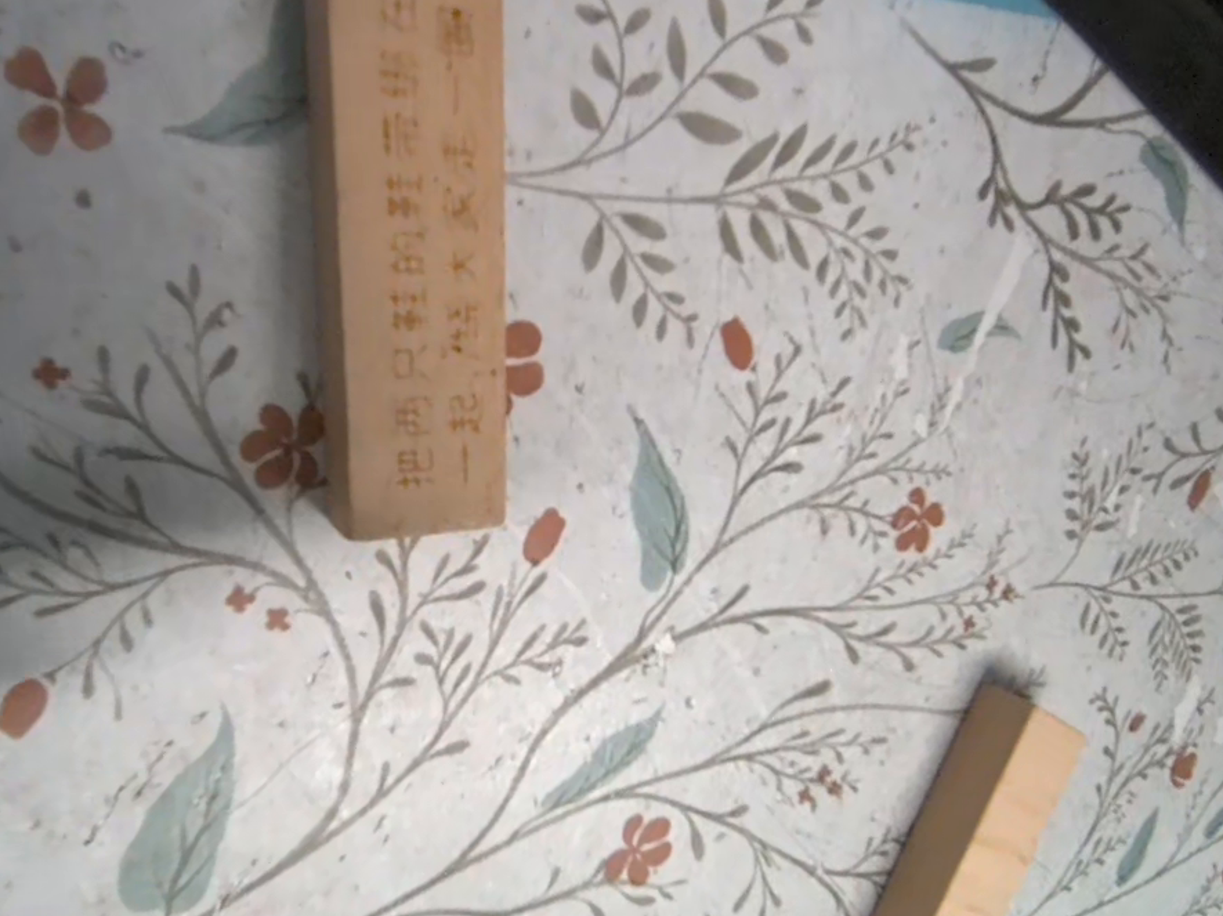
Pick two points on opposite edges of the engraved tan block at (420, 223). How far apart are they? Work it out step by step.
Real size ≈ 2.6 cm
Opposite edges: (311, 226), (506, 222)
Size in the image = √((506 − 311)² + (226 − 222)²) = 195 px
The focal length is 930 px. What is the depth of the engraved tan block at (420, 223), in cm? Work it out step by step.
Distance from the camera = focal length × real size ÷ size in the image = 930 × 2.6 ÷ 195 = 12.4 cm
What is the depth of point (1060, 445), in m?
0.212
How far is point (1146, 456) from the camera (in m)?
0.226
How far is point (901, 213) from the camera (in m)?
0.176
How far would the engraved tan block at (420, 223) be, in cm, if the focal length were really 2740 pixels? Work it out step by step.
Distance from the camera = focal length × real size ÷ size in the image = 2740 × 2.6 ÷ 195 = 36.5 cm
